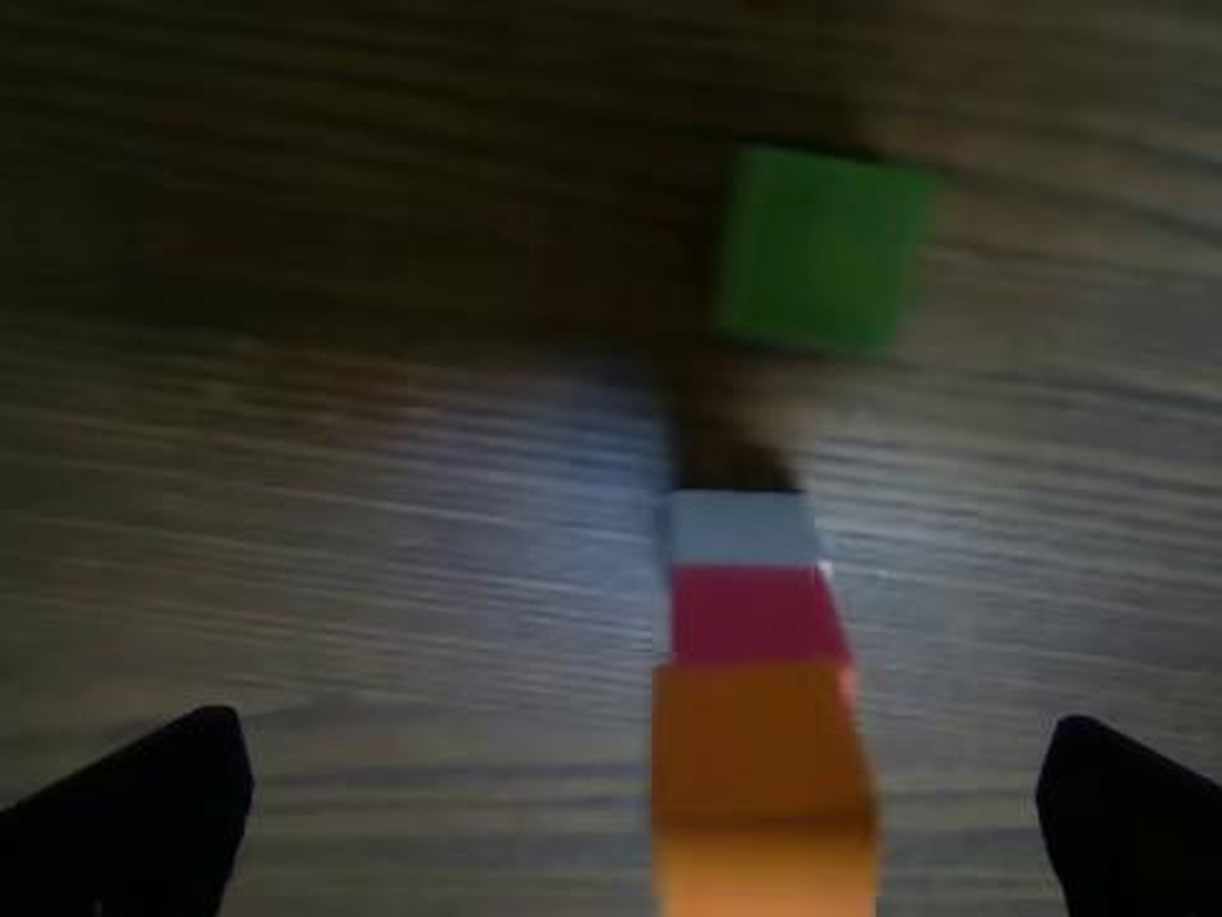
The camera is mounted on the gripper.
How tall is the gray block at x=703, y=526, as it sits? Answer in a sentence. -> It's 0.025 meters tall.
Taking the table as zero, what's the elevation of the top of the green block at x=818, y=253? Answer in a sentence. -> Its top is 0.026 meters up.
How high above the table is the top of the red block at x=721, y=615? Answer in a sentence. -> Its top is 0.049 meters up.
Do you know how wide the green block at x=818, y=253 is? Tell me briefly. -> Around 0.027 meters, I'd say.
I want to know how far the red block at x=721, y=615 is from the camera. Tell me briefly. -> Approximately 0.123 meters.
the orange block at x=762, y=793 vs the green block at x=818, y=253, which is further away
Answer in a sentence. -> The green block, it's more distant.
